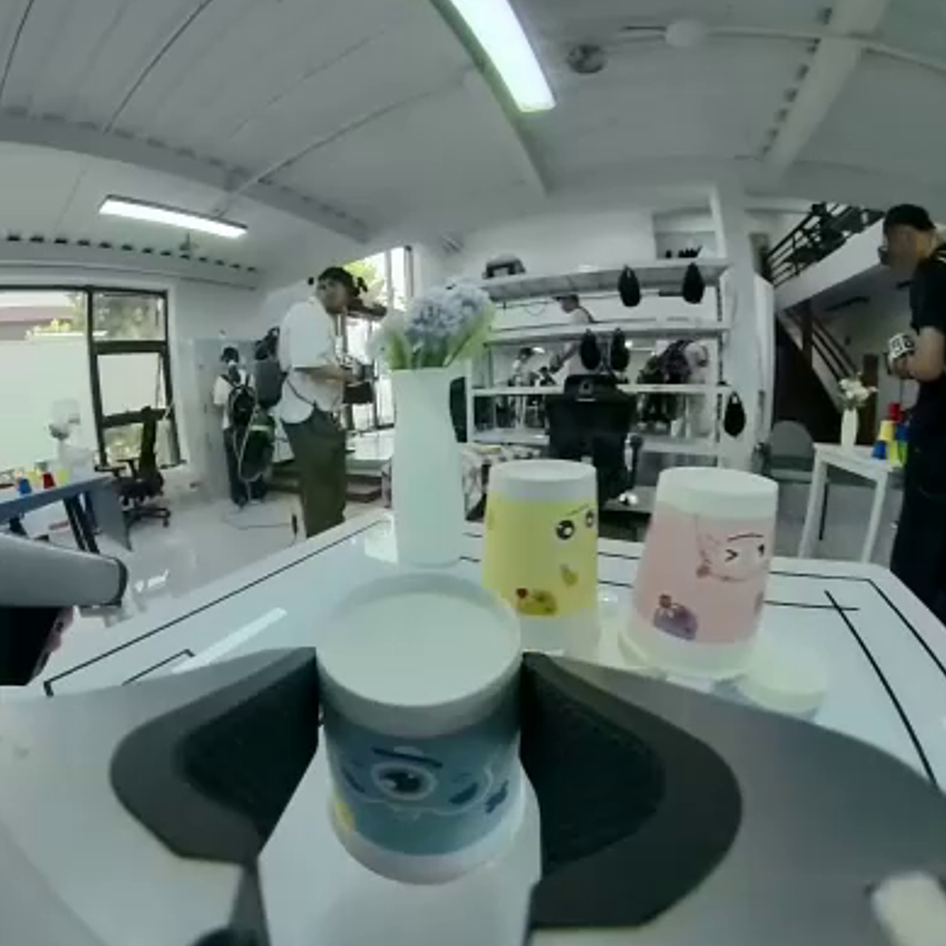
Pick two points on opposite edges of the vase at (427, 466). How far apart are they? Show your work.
Physical size ≈ 8.2 cm
Edges: (392, 466), (460, 466)
Size in the image = 460 - 392 = 68 px
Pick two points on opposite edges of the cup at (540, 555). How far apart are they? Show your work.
Physical size ≈ 5.3 cm
Edges: (485, 555), (594, 555)
Size in the image = 594 - 485 = 109 px
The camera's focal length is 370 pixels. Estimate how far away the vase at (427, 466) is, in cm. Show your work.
Depth = focal length × physical size / size in the image = 370 × 8.2 / 68 = 44.6 cm
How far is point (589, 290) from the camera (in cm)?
276.3
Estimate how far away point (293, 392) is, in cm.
177.0
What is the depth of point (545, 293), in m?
2.93
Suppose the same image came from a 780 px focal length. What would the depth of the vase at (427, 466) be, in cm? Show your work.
Depth = focal length × physical size / size in the image = 780 × 8.2 / 68 = 94.1 cm
